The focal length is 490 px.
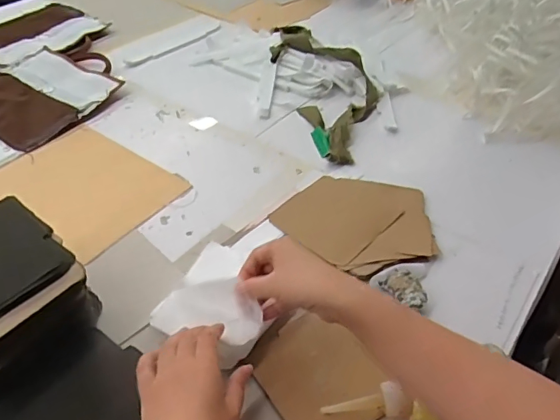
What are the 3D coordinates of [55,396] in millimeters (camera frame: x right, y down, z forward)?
(-211, 175, 465)

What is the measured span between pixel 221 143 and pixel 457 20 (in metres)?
0.529

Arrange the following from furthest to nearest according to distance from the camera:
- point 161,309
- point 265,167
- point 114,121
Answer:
point 114,121 > point 265,167 > point 161,309

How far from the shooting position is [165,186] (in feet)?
2.302

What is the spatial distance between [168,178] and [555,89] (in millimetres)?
624

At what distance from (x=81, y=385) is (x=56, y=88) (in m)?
0.574

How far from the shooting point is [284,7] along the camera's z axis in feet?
3.762

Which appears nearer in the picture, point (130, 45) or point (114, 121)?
point (114, 121)

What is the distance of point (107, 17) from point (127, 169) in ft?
1.658

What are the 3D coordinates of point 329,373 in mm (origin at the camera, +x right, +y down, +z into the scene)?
(50, 165, 498)

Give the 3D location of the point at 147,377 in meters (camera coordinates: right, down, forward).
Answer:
(-0.116, 0.146, 0.432)

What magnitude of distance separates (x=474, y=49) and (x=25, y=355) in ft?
2.767

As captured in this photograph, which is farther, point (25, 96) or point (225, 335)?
point (25, 96)

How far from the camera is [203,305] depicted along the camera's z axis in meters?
0.514

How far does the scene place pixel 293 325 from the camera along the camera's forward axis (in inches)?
21.23

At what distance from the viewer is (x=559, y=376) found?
563mm

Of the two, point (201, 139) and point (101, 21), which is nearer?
point (201, 139)

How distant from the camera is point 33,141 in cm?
76.2

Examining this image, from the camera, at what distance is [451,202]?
2.152 ft

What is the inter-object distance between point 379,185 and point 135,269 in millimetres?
348

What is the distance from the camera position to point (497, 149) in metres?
0.751

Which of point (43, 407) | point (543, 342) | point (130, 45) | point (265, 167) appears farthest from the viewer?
point (130, 45)

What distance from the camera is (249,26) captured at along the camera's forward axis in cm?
106.1
